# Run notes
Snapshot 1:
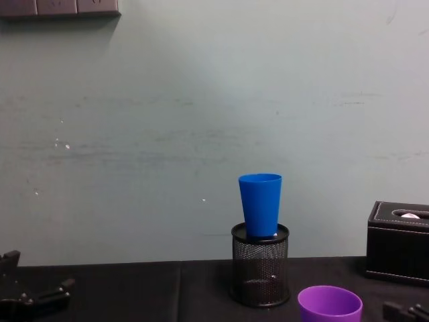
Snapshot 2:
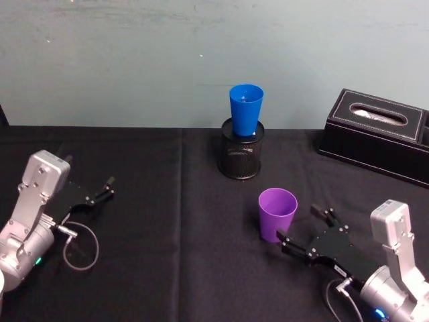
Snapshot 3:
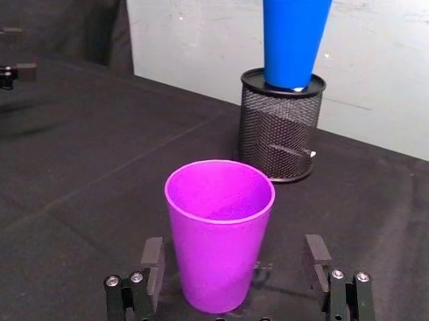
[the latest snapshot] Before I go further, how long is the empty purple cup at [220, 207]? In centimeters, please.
9.4
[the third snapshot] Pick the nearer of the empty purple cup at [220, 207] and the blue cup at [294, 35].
empty purple cup
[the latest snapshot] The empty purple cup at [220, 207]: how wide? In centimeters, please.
5.2
